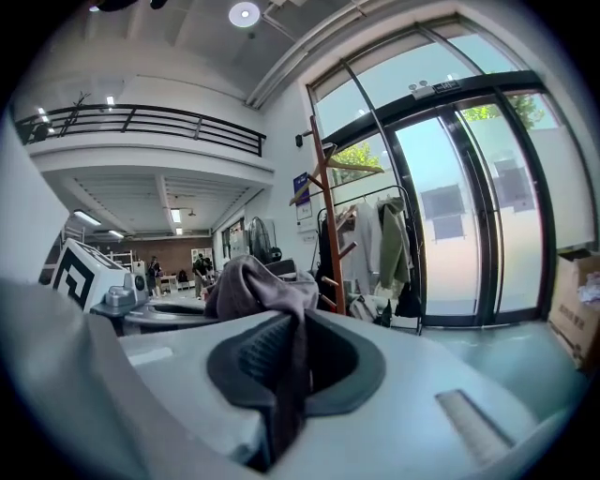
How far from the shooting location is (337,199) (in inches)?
74.71

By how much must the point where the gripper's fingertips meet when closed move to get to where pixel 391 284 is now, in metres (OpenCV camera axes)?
(0.673, 0.271, 0.821)

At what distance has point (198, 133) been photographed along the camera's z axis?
1684 millimetres

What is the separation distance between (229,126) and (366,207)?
111.72 inches

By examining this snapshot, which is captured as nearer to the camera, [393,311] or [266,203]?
[393,311]

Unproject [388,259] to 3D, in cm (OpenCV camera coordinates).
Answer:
(62.6, 13.2, 92.5)

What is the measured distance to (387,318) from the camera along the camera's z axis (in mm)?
1083

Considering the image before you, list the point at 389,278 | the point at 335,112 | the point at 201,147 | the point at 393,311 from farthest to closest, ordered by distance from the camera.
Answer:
1. the point at 335,112
2. the point at 201,147
3. the point at 393,311
4. the point at 389,278

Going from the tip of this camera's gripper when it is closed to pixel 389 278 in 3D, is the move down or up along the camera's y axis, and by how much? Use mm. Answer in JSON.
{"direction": "down", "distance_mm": 223}

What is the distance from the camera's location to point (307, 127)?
1805 mm

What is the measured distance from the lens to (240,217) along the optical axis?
3.589 m

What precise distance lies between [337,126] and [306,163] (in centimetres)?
83.4

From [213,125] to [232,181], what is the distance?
1.222 metres

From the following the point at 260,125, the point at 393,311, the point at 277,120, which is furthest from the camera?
the point at 260,125

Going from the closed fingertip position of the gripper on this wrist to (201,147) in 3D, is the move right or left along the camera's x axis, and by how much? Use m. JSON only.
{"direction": "left", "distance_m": 1.418}

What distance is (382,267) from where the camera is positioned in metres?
0.955

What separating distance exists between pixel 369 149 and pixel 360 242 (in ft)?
4.341

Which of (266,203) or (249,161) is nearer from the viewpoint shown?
(249,161)

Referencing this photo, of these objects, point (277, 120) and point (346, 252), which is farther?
point (277, 120)

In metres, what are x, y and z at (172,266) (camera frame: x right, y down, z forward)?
(-4.292, 0.854, 3.695)

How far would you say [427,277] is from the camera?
114.5 cm

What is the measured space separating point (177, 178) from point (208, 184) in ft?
2.000

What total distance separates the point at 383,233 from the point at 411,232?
0.968 feet

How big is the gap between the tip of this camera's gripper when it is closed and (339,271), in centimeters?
43.3

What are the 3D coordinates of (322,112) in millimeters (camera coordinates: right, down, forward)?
(374, -2250, 1976)

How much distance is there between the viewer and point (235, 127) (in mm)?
2153

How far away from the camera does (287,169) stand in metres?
2.139
